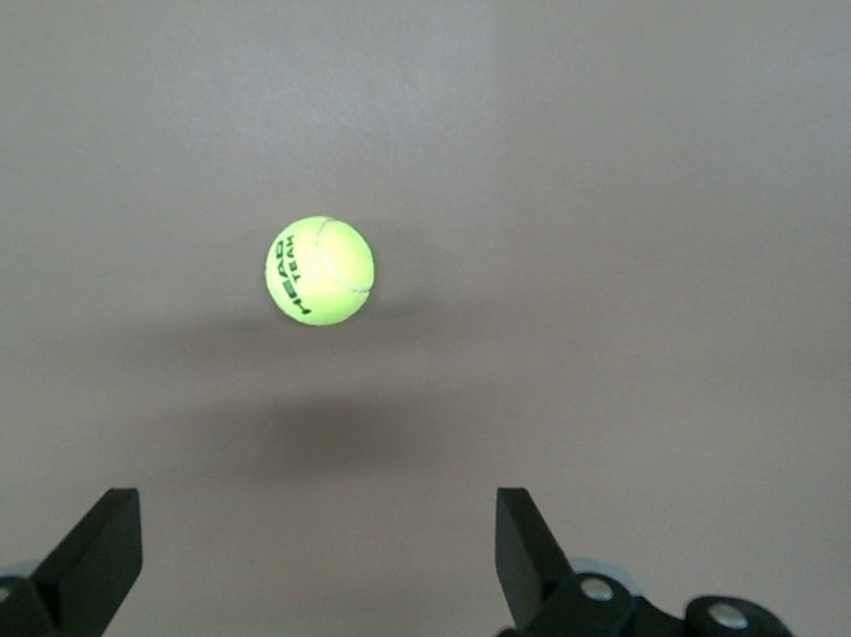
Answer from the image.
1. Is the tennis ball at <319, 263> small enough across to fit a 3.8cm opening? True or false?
false
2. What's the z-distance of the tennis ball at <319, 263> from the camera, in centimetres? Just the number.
34.1
